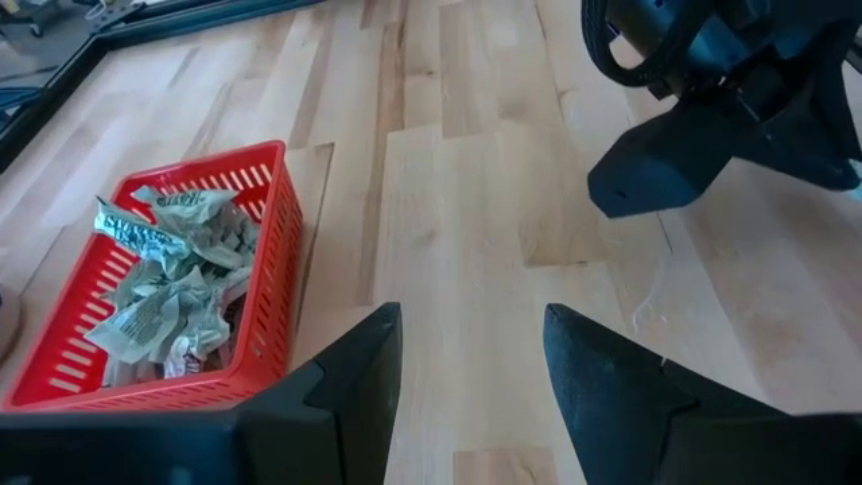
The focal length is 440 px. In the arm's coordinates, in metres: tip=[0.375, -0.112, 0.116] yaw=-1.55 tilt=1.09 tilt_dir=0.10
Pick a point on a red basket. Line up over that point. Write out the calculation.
Red basket: pixel (58, 384)
Going straight down, the gripper lands at: (495, 455)
Offset right in the image ≈ -0.203 m
Offset up in the image ≈ 0.029 m
Image right, in the arm's axes = (cos(yaw), sin(yaw)) = (cos(-1.55), sin(-1.55)) = (0.021, -1.000)
Image up, in the arm's axes = (-sin(yaw), cos(yaw)) = (1.000, 0.021)
Move = offset right × image right + offset up × image up = -0.203 × (0.021, -1.000) + 0.029 × (1.000, 0.021) = (0.025, 0.204) m
Goal = tip + move = (0.375, -0.112) + (0.025, 0.204) = (0.400, 0.092) m
Distance to move = √(0.025² + 0.204²) = 0.206 m
Lined up before the move (within 0.02 m)? 0.206 ≥ 0.02, so no
